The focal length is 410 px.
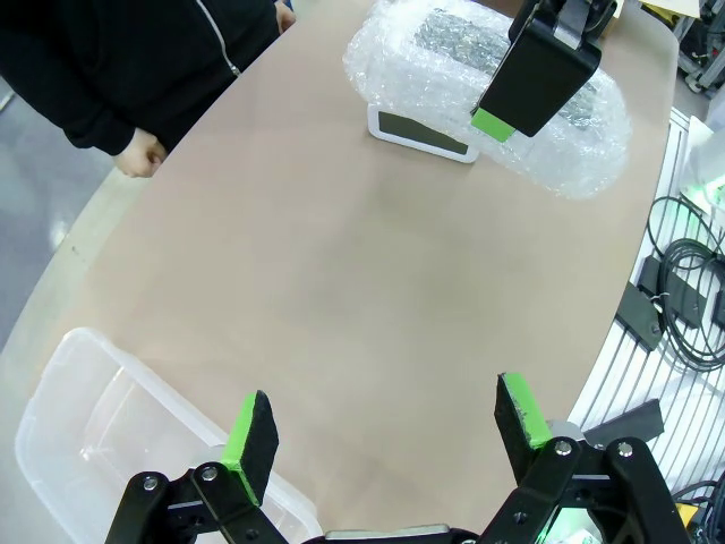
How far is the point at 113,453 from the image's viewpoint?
40.8 cm

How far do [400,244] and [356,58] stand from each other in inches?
10.20

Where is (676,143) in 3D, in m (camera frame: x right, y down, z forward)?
(0.652, -0.278, 0.639)

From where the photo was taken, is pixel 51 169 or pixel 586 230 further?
pixel 51 169

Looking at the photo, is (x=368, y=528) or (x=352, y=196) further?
(x=352, y=196)

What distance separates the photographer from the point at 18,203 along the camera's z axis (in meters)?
1.444

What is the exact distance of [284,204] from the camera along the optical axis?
477 mm

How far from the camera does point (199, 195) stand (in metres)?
0.489

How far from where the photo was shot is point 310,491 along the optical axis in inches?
15.44

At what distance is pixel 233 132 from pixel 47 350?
405 millimetres

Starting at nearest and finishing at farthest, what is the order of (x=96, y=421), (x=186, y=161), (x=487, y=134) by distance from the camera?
(x=487, y=134) < (x=96, y=421) < (x=186, y=161)

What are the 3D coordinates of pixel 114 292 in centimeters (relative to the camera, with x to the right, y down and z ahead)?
(-31.7, 2.0, 46.1)

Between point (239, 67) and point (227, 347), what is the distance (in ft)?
1.454

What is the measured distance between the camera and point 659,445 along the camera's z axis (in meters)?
0.499

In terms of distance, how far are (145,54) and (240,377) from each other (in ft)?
1.487

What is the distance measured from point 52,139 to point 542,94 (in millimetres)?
2181

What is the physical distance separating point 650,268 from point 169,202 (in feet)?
2.424

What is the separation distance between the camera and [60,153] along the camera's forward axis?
4.907 feet

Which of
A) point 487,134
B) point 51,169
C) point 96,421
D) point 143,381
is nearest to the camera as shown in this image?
point 487,134

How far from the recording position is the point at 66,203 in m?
1.468

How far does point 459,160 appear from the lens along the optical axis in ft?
1.551

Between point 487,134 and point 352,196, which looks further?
point 352,196

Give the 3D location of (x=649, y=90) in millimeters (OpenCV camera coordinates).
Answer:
(470, -306, 503)
